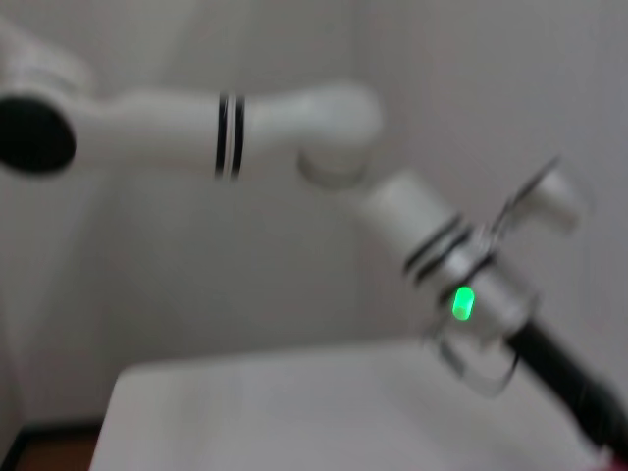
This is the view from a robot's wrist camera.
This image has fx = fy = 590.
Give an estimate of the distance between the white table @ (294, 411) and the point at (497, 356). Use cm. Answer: 30.6 centimetres.
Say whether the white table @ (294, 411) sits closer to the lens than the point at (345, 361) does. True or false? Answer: True.
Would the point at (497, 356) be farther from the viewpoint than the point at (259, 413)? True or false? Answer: True.
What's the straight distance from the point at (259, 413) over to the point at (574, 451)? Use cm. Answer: 34.1 centimetres.
